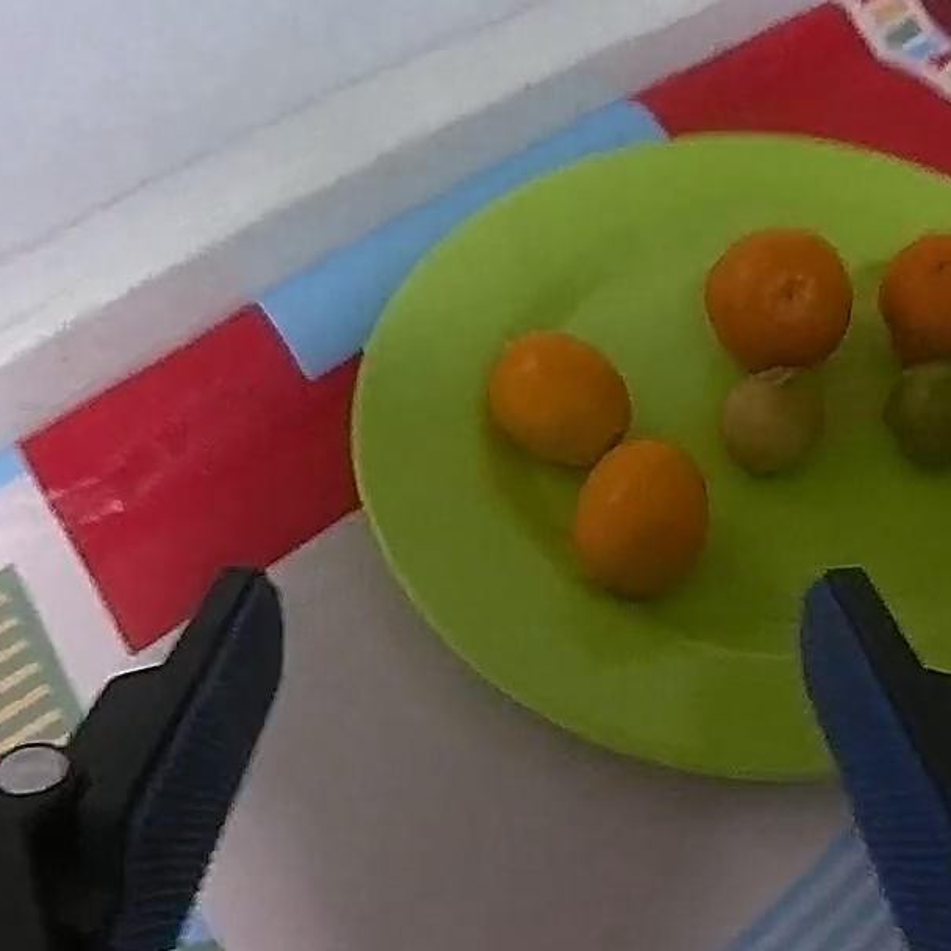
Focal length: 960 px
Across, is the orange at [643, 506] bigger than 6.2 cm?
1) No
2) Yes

1) No

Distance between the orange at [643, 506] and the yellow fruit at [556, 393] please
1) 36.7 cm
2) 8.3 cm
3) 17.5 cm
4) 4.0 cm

4) 4.0 cm

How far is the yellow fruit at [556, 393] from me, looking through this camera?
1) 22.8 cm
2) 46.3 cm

1) 22.8 cm

